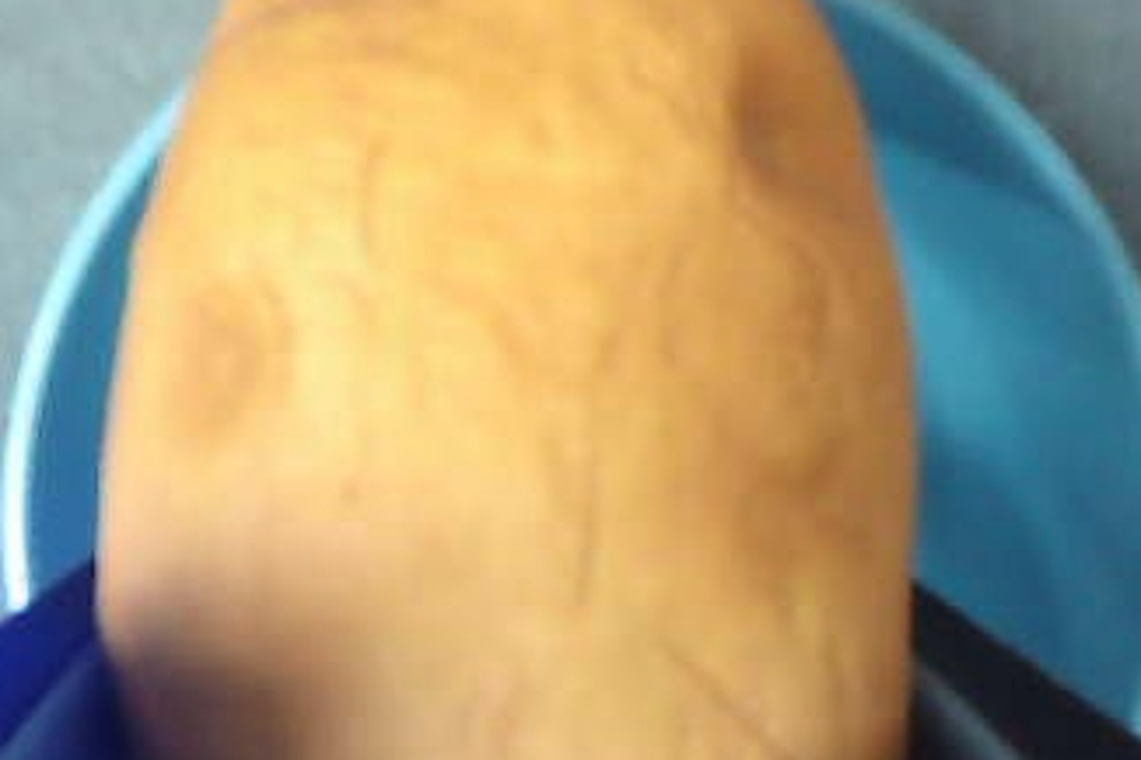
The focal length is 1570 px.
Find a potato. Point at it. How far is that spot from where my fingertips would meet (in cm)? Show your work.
Where the fingertips would meet: at (506, 568), depth ≈ 13.4 cm
Potato: at (516, 446), depth ≈ 8.4 cm
Forward = object depth - fingertip depth = 8.4 - 13.4 = -5.0 cm
Right of the fingertips ≈ 0.1 cm
Down from the fingertips ≈ -1.6 cm
Straight-line distance = √(forward² + right² + down²) = √((-5.0)² + 0.1² + (-1.6)²) = 5.3 cm
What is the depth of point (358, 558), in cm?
8.5
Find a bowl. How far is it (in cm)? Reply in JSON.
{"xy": [1041, 341], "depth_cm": 17.3}
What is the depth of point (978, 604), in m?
0.19
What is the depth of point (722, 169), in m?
0.09
